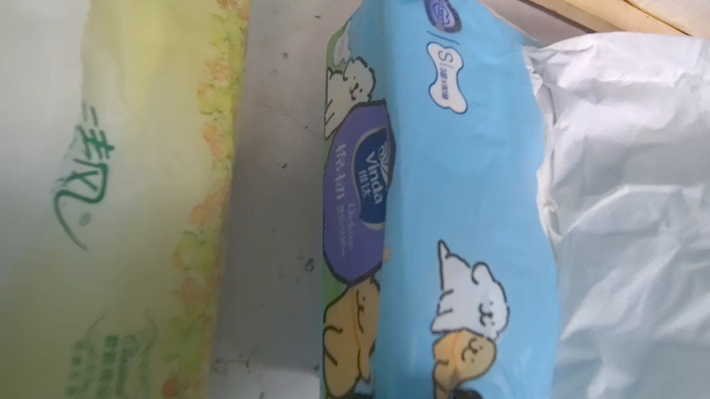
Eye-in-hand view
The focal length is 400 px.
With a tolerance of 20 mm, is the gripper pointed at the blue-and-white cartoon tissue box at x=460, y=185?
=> No
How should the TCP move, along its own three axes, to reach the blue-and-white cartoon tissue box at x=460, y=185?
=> Right by 12 mm; up by 39 mm; forward by 25 mm
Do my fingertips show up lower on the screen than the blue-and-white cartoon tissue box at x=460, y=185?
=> Yes
